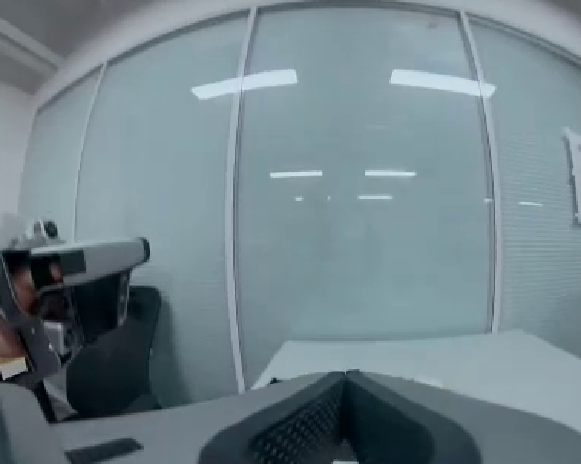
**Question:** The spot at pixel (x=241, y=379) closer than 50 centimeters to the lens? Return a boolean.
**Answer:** false

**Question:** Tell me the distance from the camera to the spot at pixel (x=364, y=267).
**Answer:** 81.4 centimeters

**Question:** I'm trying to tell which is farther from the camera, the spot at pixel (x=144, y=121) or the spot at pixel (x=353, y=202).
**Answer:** the spot at pixel (x=144, y=121)

